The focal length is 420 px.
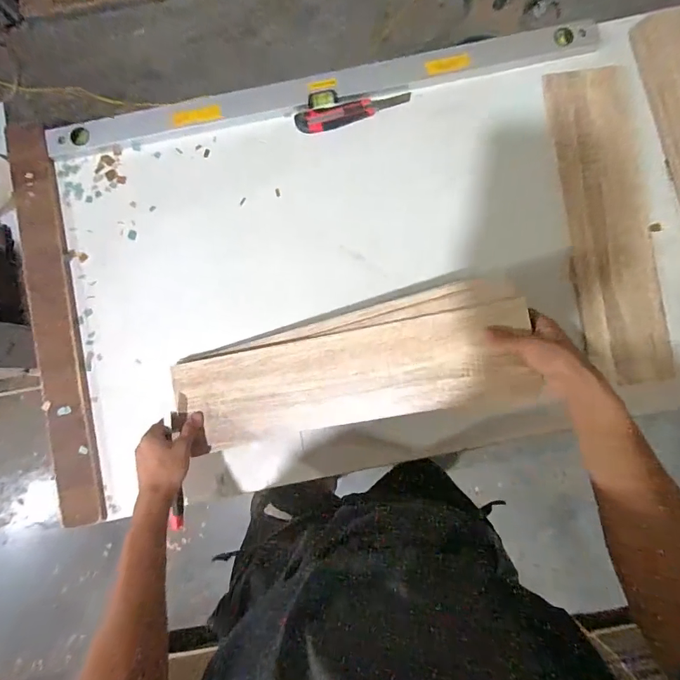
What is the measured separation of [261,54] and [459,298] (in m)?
1.905

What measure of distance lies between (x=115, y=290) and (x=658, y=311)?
3.097 ft

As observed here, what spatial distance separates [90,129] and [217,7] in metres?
1.495

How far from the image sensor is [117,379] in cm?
73.1

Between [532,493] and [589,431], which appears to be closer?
[589,431]

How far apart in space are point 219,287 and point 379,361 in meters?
0.335

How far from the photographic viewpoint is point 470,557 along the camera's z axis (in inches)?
18.86

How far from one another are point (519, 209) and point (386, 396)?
400 millimetres

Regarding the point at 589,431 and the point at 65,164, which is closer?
the point at 589,431

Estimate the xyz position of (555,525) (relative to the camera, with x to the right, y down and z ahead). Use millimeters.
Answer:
(710, 612, 1388)

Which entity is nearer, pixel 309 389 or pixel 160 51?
pixel 309 389

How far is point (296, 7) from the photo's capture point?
176.7cm

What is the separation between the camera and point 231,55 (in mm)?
1938

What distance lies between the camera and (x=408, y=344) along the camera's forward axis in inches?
24.45

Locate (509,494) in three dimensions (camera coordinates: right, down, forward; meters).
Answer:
(0.609, 0.554, 1.511)

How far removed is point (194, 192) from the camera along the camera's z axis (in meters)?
0.768

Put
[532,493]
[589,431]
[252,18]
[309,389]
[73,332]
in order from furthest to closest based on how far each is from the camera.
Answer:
[252,18]
[532,493]
[73,332]
[309,389]
[589,431]

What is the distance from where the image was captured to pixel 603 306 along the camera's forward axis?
71.2 centimetres

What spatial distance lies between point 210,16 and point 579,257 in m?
1.953

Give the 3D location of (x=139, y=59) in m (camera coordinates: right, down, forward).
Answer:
(-0.897, -1.256, 1.889)

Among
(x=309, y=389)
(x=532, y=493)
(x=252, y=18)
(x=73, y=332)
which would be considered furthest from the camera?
(x=252, y=18)

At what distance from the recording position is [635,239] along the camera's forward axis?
707 millimetres

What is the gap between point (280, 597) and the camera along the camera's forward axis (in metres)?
0.453
